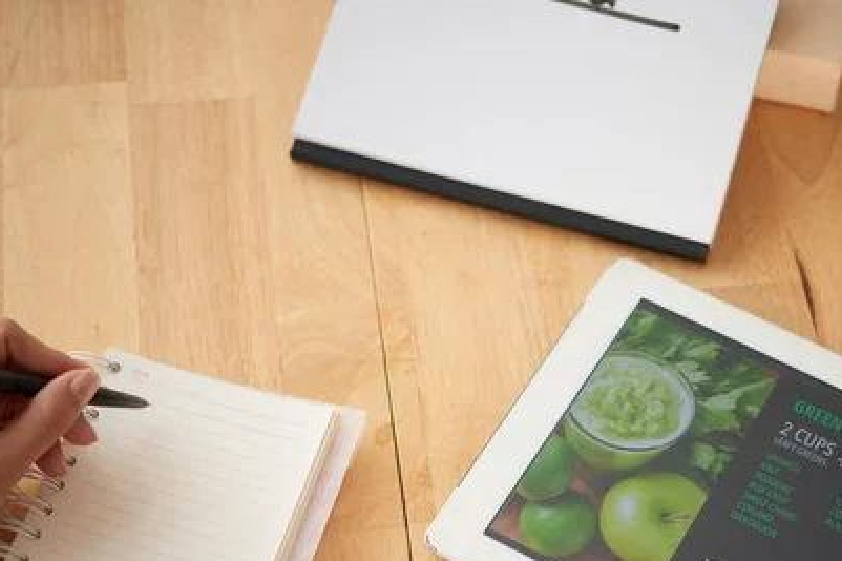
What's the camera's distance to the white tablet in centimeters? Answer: 80.3cm
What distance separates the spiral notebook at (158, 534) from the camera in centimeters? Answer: 80.4cm
